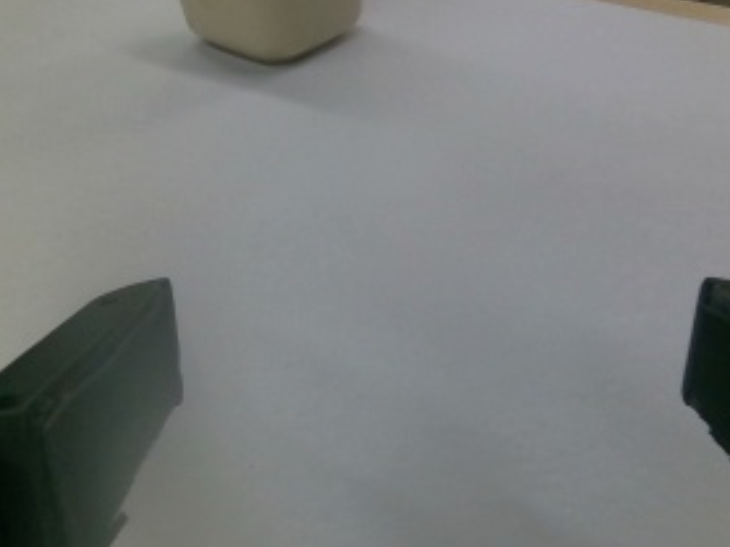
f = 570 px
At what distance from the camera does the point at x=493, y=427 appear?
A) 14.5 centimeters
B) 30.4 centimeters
A) 14.5 centimeters
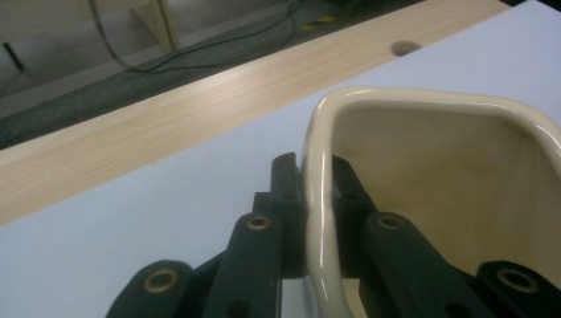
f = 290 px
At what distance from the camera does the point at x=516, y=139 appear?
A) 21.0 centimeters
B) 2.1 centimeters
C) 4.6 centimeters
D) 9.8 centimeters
D) 9.8 centimeters
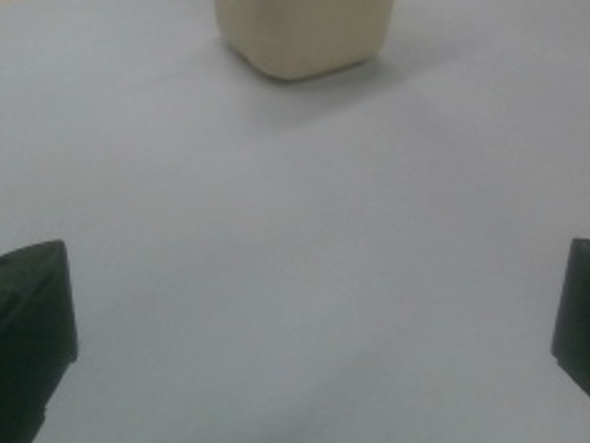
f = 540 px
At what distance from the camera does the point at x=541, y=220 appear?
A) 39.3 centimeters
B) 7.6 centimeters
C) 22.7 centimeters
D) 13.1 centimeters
C) 22.7 centimeters
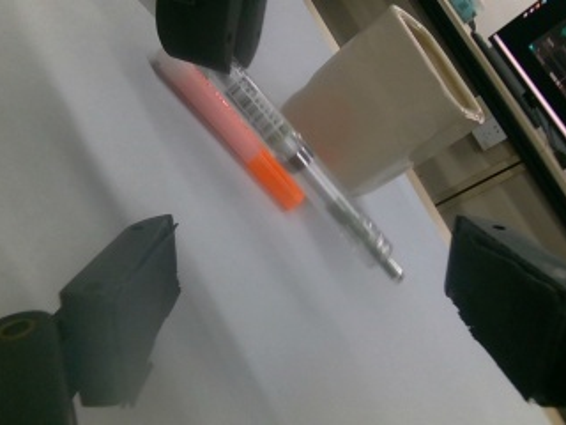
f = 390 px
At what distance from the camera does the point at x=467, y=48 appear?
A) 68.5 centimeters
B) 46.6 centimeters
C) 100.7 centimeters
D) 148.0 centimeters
C) 100.7 centimeters
